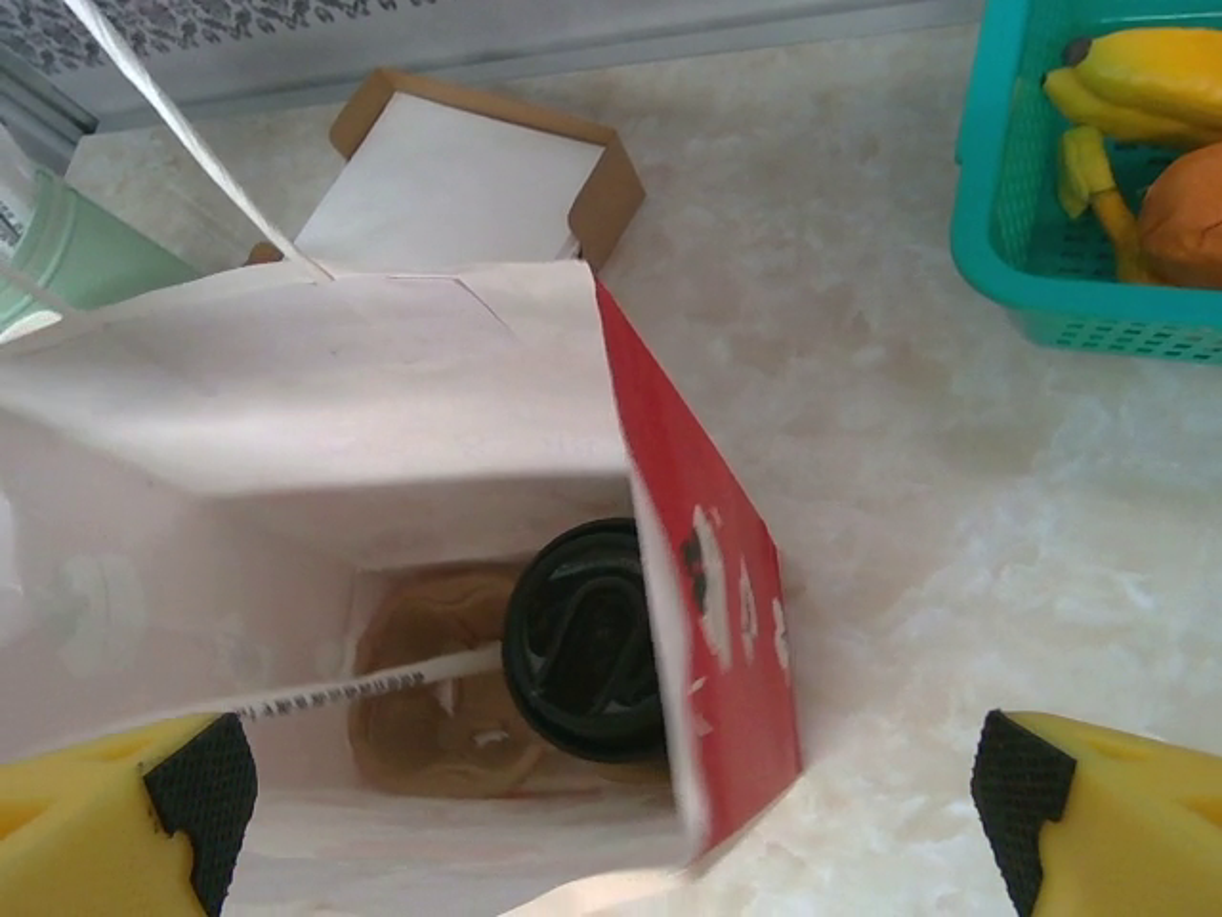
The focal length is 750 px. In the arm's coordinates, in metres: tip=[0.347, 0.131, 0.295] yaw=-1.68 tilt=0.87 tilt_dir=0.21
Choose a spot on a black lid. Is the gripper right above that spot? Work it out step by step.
Black lid: pixel (579, 644)
Going straight down, the gripper lands at: (828, 747)
Error right in the image ≈ -0.072 m
Error up in the image ≈ 0.036 m
Image right, in the arm's axes = (cos(yaw), sin(yaw)) = (cos(-1.68), sin(-1.68)) = (-0.109, -0.994)
Image up, in the arm's axes = (-sin(yaw), cos(yaw)) = (0.994, -0.109)
Move = error right · image right + error up · image up = -0.072 · (-0.109, -0.994) + 0.036 · (0.994, -0.109) = (0.044, 0.068) m
New position = tip + move = (0.347, 0.131) + (0.044, 0.068) = (0.391, 0.199) m
Length of the move = √(0.044² + 0.068²) = 0.081 m
Lined up (within 0.02 m)? 0.081 ≥ 0.02, so no
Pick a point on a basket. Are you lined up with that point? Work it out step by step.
Basket: pixel (1033, 258)
Going straight down, the gripper lands at: (828, 747)
Error right in the image ≈ 0.126 m
Error up in the image ≈ 0.229 m
Image right, in the arm's axes = (cos(yaw), sin(yaw)) = (cos(-1.68), sin(-1.68)) = (-0.109, -0.994)
Image up, in the arm's axes = (-sin(yaw), cos(yaw)) = (0.994, -0.109)
Move = error right · image right + error up · image up = 0.126 · (-0.109, -0.994) + 0.229 · (0.994, -0.109) = (0.214, -0.150) m
New position = tip + move = (0.347, 0.131) + (0.214, -0.150) = (0.561, -0.019) m
Length of the move = √(0.214² + (-0.150)²) = 0.261 m
Lined up (within 0.02 m)? 0.261 ≥ 0.02, so no
